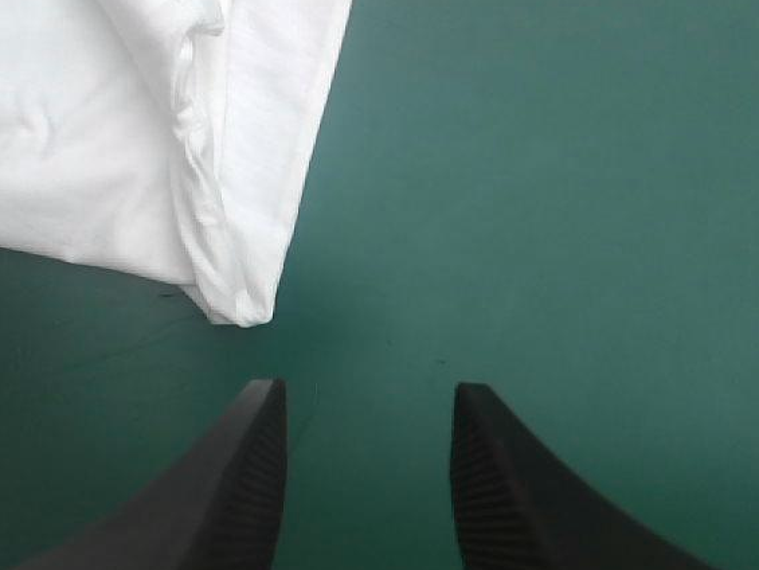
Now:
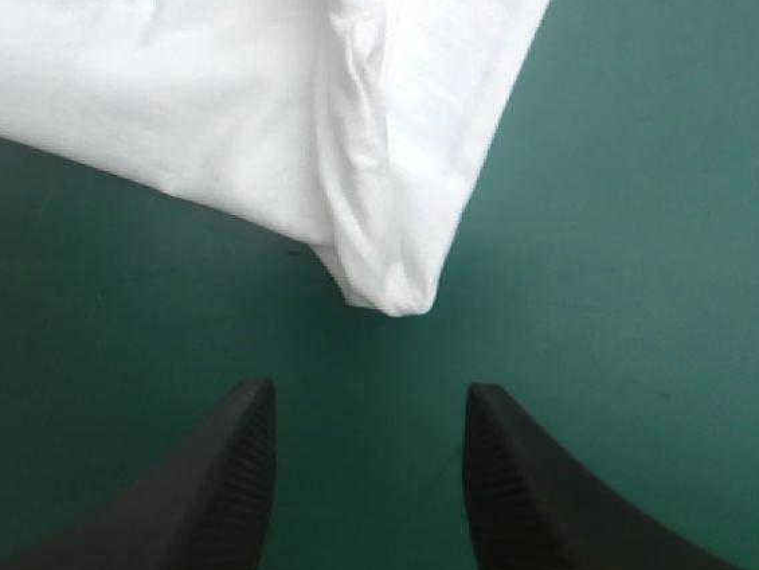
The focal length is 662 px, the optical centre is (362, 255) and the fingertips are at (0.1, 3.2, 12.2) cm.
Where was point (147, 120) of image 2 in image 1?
[49, 211]
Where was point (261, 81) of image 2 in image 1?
[131, 175]
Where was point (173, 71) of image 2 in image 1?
[67, 175]
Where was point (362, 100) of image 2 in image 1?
[201, 180]
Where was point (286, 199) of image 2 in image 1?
[158, 255]
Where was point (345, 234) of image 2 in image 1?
[201, 271]
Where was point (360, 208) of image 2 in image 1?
[210, 252]
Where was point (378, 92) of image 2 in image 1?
[210, 174]
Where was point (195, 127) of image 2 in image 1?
[86, 212]
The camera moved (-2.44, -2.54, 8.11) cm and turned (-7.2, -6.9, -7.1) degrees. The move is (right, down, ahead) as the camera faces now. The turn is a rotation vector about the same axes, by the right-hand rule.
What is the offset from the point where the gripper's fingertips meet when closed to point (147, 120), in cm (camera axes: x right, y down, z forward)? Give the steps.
In image 1: (49, 211)
Lens distortion: small
With the camera's turn undone = (49, 211) rotated by (7.2, 6.9, 7.1) degrees = (149, 98)
Parallax in y = 98 - 120 = -22 px
Pixels from centre = 98 - 255 = -157 px
Depth = (focal length × move down - pixels from centre × move ahead) / parallax = (662 × (-2.54) - (-157) × 8.11) / (-22) = (-1681.48 - (-1273.27)) / (-22) = -408.21 / (-22) = 18.6 cm
Right of the camera = (x - centre x) × depth / focal length = (147 - 362) × 18.6 / 662 = -6.0 cm
Down from the camera = (y - centre y) × depth / focal length = (120 - 255) × 18.6 / 662 = -3.8 cm
Offset = (right, down, depth) - fingertips = (-6.0, -3.8, 18.6) - (0.1, 3.2, 12.2) = (-6.1, -7.0, 6.4) cm
Between the fingers? no
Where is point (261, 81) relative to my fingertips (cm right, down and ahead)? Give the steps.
In image 1: (131, 175)
Lens distortion: small, but the shift is too small to rely on once the turn is undone
Depth by eye ≈ 18.4 cm
Right of the camera = (x - centre x) × depth / focal length = (261 - 362) × 18.4 / 662 = -2.8 cm
Down from the camera = (y - centre y) × depth / focal length = (81 - 255) × 18.4 / 662 = -4.8 cm
Offset = (right, down, depth) - fingertips = (-2.8, -4.8, 18.4) - (0.1, 3.2, 12.2) = (-2.9, -8.0, 6.2) cm
Between the fingers? no
